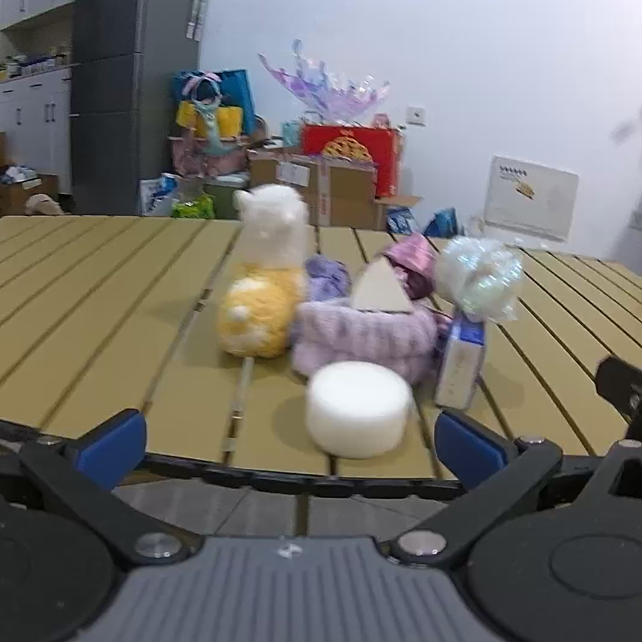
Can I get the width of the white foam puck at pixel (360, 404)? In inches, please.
~2.4 inches.
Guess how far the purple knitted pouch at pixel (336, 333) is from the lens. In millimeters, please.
~307 millimeters.
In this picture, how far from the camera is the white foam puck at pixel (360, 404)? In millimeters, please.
~251 millimeters.
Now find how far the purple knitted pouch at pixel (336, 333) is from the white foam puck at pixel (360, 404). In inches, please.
~2.6 inches.
